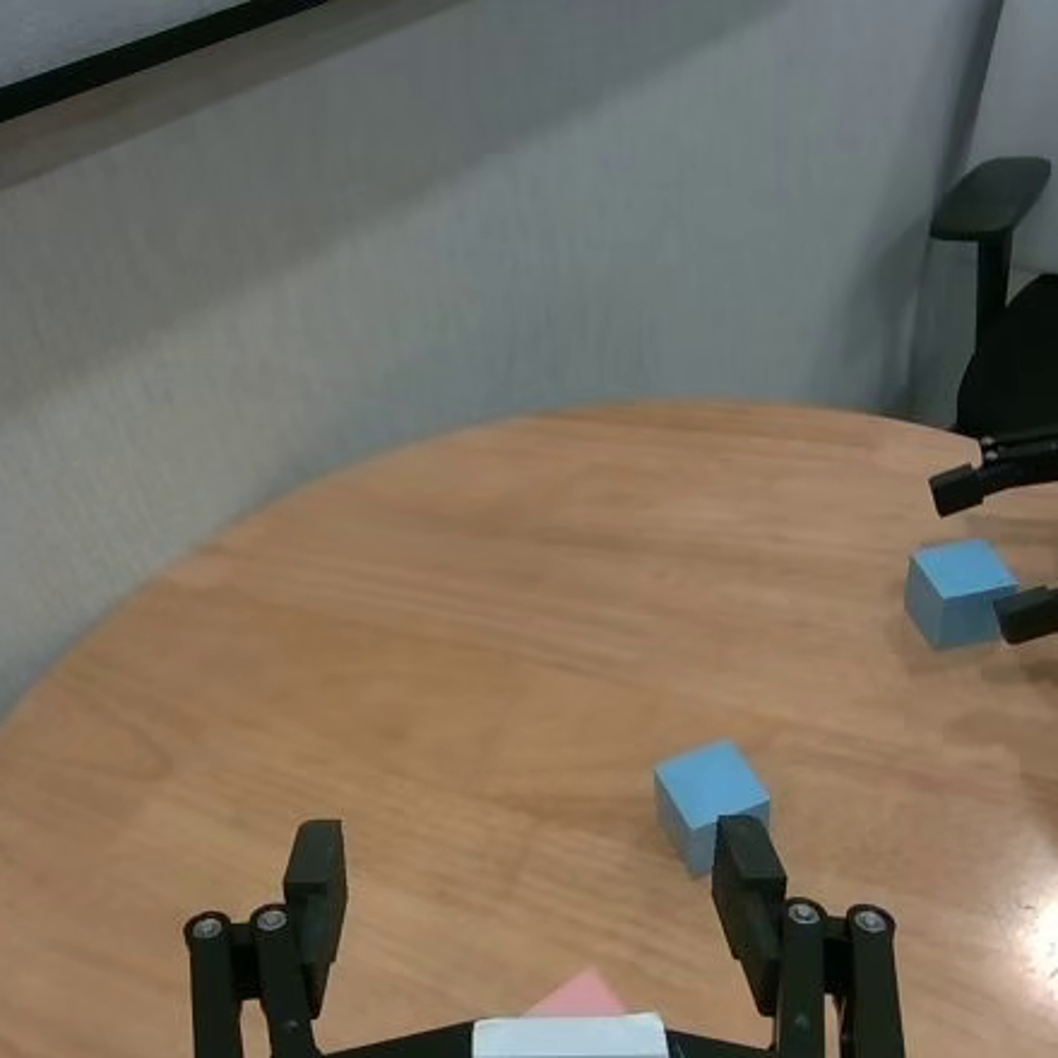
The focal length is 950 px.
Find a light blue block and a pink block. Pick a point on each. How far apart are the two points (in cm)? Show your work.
Light blue block: at (708, 782), depth ≈ 32.7 cm
Pink block: at (585, 996), depth ≈ 27.7 cm
Gap across the image ≈ 7.2 cm
Depth gap = 32.7 − 27.7 = 5.0 cm
Straight-line distance = √(gap across the image² + depth gap²) = √(7.2² + 5.0²) = 8.8 cm
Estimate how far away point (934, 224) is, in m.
1.053
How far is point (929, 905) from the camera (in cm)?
31.0
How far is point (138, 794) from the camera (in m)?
0.411
